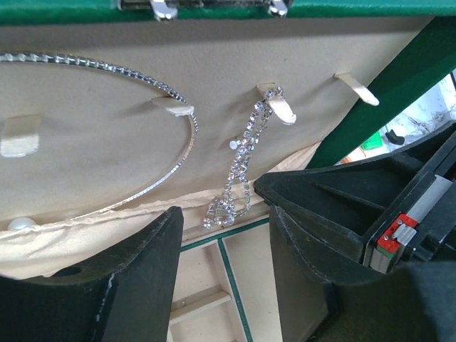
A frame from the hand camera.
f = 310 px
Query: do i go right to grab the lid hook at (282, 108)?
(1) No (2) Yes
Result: (2)
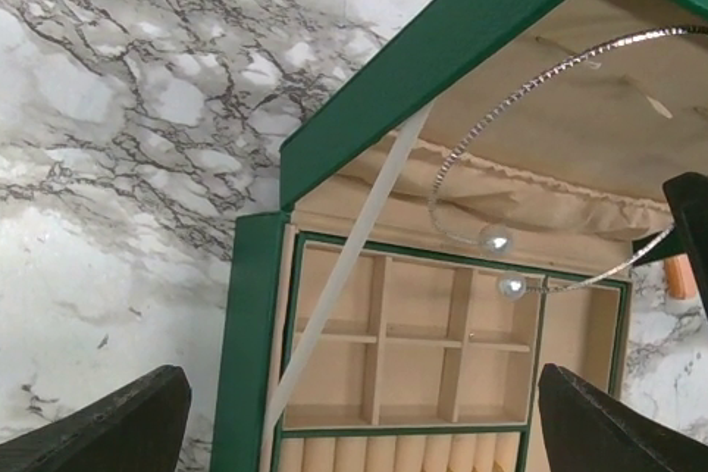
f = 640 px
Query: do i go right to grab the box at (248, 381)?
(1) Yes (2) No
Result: (2)
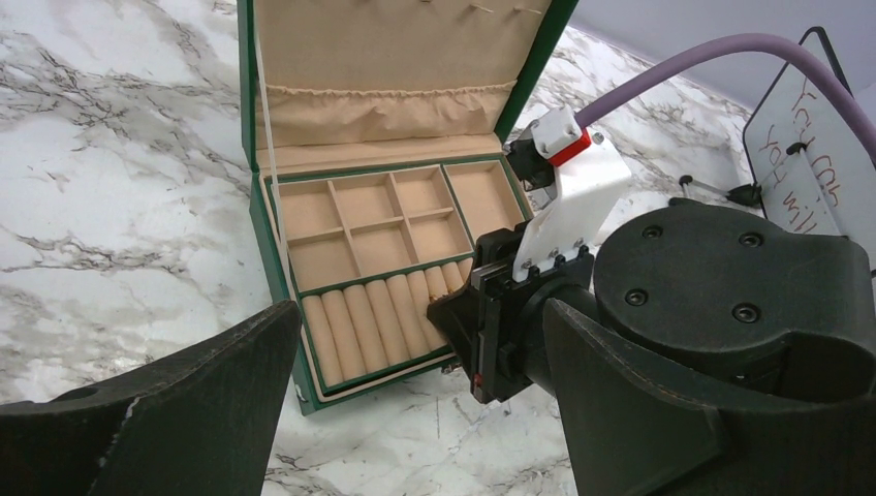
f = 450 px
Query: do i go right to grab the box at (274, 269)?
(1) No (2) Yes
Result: (1)
